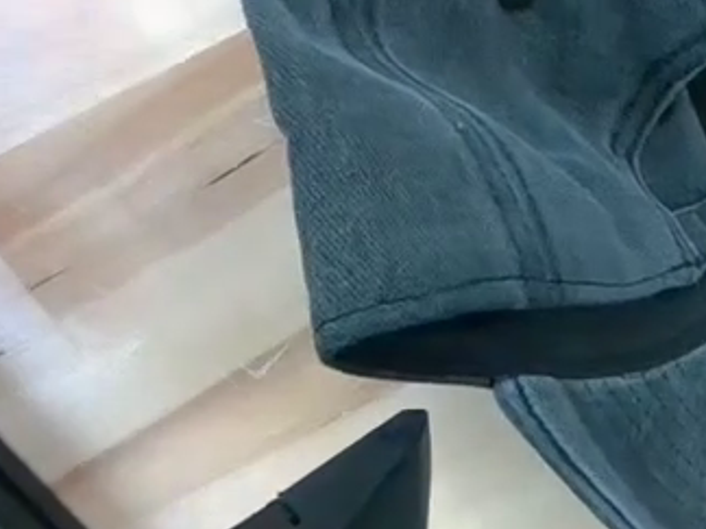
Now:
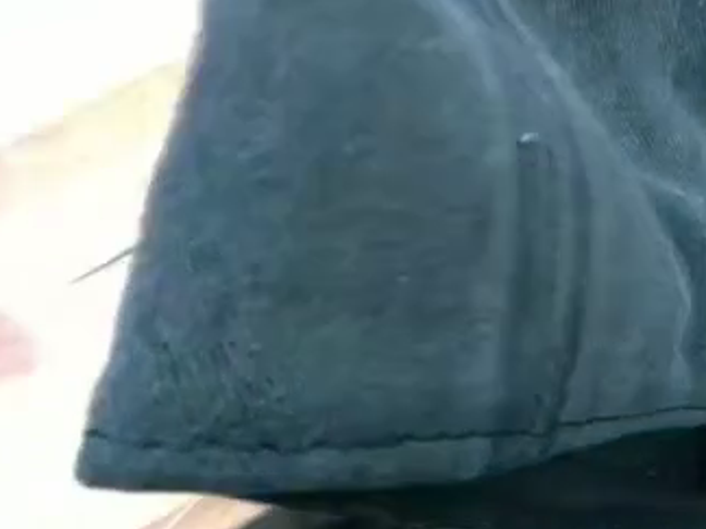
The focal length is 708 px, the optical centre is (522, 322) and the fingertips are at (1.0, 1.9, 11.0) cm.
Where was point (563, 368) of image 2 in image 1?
[546, 242]
